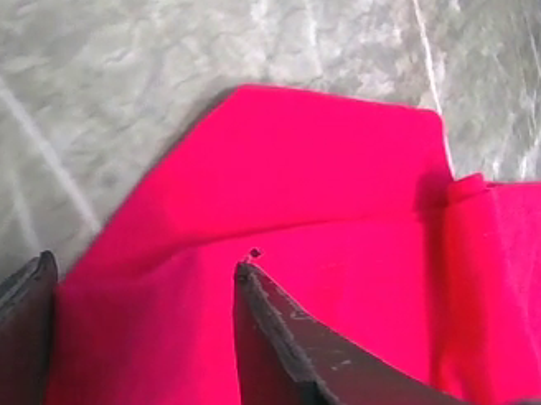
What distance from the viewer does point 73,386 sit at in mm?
145

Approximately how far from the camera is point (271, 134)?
0.203 meters

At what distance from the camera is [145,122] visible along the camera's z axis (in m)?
0.175

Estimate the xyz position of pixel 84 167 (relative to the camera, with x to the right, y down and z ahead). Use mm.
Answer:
(-47, -9, 159)

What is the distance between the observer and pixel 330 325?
21.4 cm

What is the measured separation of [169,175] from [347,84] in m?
0.096

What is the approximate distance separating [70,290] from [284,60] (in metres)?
0.112

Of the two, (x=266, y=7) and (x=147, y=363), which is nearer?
(x=147, y=363)

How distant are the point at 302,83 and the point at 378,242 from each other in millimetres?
63

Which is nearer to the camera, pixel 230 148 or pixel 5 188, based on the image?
pixel 5 188

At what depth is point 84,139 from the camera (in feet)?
0.525

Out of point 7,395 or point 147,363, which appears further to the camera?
point 147,363

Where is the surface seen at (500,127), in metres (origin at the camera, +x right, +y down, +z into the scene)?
(0.110, -0.037, 0.334)

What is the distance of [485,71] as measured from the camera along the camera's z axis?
1.078ft

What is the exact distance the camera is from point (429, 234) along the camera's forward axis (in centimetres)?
26.1

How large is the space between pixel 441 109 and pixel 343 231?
0.323ft

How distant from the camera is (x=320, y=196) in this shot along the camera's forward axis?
0.219 m

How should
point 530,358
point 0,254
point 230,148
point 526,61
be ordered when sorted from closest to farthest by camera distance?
point 0,254
point 230,148
point 530,358
point 526,61

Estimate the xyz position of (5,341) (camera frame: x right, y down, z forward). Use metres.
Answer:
(-0.042, 0.022, 0.099)

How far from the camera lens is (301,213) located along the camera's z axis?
0.690 ft

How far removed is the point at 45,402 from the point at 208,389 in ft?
0.155

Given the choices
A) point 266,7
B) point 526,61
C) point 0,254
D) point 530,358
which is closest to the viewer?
point 0,254

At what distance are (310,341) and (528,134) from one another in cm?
29.3
